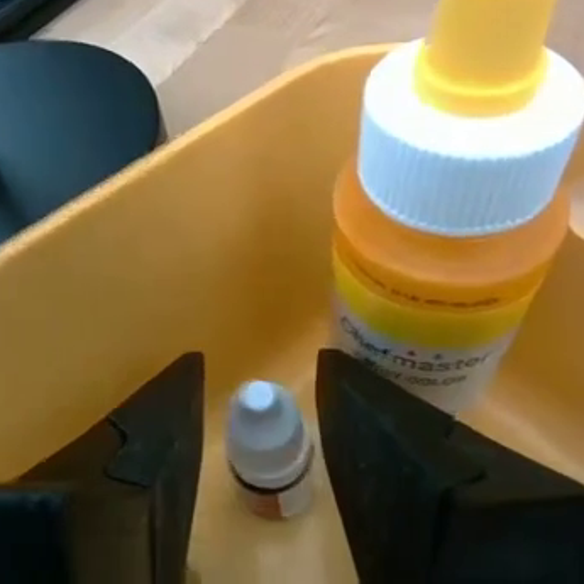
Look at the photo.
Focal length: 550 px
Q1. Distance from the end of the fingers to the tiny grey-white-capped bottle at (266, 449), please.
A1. 1.3cm

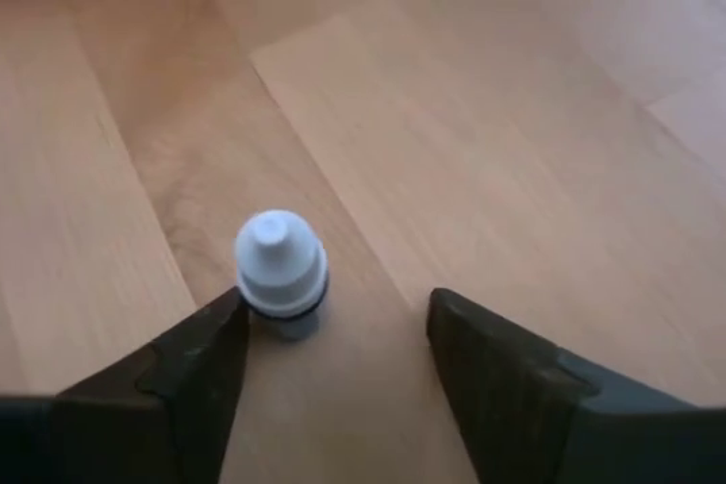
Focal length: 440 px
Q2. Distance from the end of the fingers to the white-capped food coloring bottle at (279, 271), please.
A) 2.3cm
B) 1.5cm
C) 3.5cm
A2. C)

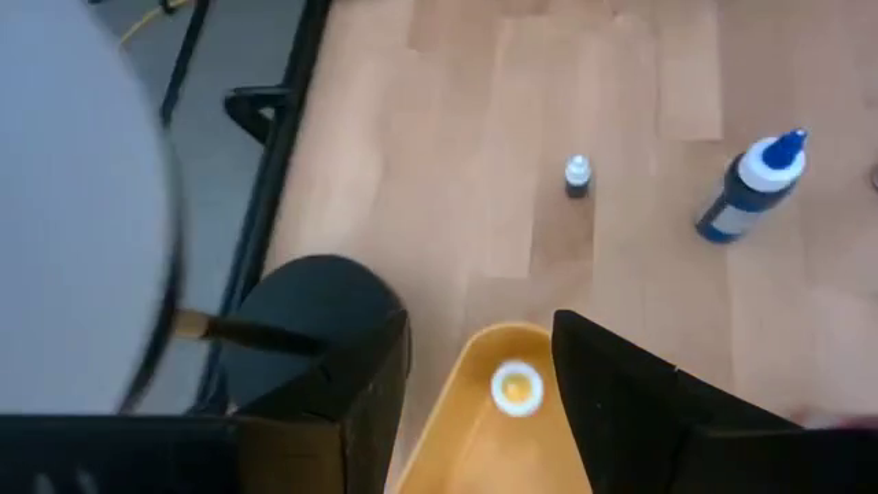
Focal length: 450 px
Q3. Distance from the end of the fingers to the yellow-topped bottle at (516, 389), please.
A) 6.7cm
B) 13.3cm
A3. B)

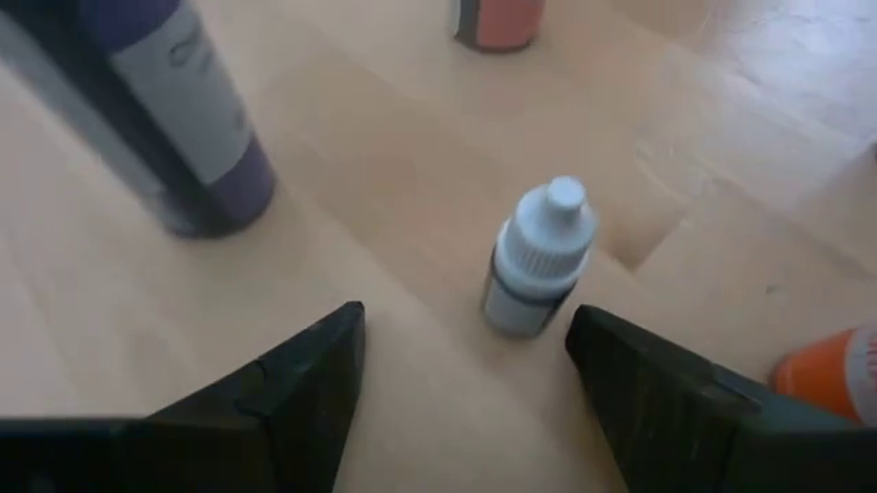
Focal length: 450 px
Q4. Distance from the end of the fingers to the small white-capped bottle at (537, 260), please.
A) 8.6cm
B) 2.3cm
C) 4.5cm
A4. C)

